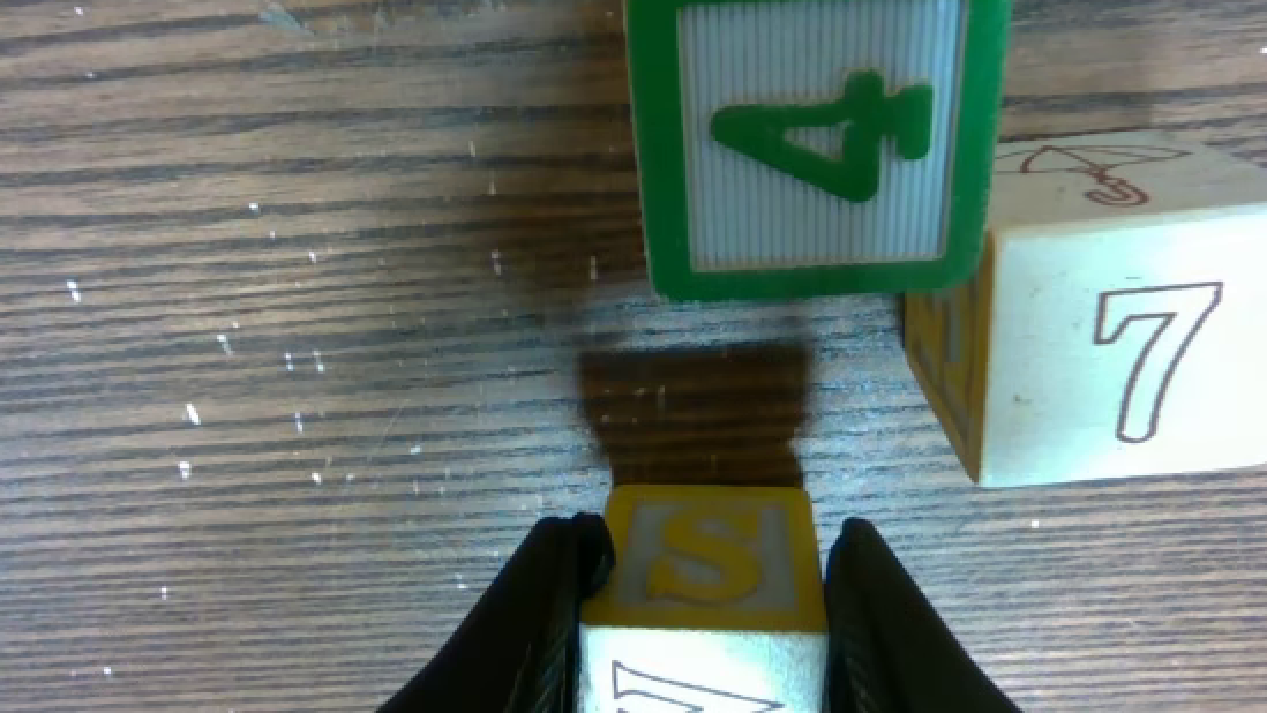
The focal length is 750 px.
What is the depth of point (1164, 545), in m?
0.118
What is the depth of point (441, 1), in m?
0.086
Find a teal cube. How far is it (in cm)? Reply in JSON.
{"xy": [818, 44], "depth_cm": 5.9}
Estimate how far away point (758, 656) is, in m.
0.086
